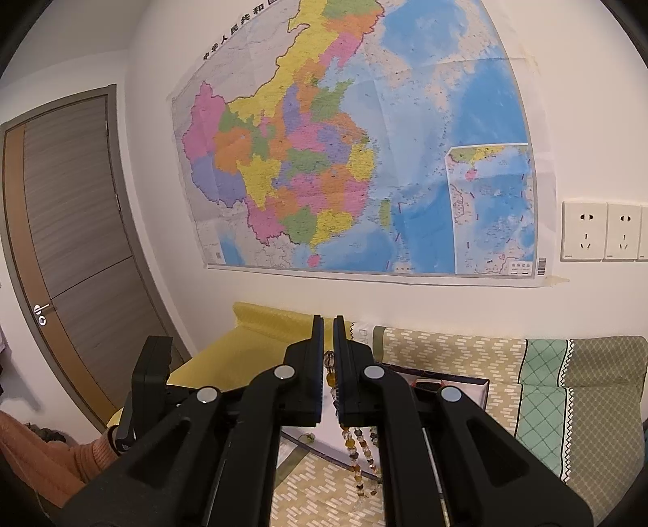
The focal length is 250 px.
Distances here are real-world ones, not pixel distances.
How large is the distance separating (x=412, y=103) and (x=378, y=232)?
0.216 metres

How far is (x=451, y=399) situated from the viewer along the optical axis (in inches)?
2.39

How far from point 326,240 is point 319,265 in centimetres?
6.1

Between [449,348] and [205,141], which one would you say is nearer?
[449,348]

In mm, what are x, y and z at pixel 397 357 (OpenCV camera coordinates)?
(137, 187, 443)

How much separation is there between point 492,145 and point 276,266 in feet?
1.671

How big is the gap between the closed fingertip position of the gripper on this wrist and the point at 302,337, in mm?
469

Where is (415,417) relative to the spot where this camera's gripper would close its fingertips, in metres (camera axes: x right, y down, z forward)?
(0.023, 0.006, -0.074)

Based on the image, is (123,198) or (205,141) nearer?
(205,141)

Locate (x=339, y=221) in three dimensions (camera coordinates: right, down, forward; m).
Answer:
(0.023, -0.070, 0.439)

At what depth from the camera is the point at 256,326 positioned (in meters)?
0.662

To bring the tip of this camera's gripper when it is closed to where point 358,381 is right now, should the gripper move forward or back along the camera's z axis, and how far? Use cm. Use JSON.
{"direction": "back", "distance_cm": 5.3}

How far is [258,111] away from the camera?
43.7 cm

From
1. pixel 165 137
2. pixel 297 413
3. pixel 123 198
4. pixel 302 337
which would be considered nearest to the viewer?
pixel 297 413

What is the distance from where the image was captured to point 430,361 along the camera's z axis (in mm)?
403

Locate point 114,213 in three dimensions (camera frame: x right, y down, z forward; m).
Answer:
(-1.235, -0.274, 1.039)

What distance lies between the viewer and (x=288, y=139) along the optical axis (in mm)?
425

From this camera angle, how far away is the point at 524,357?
294mm

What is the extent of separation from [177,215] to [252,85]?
2.074 ft

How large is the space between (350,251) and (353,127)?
21.7 cm

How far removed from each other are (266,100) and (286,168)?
15.5 cm

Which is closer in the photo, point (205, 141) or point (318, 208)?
point (318, 208)

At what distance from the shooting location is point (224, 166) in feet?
1.848

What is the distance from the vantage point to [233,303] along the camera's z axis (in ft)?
2.623

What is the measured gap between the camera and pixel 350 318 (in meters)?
0.515

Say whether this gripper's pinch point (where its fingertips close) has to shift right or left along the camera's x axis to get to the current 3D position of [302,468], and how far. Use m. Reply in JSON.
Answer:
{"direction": "left", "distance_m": 0.034}

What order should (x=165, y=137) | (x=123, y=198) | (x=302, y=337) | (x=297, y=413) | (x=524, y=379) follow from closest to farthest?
(x=297, y=413) < (x=524, y=379) < (x=302, y=337) < (x=165, y=137) < (x=123, y=198)
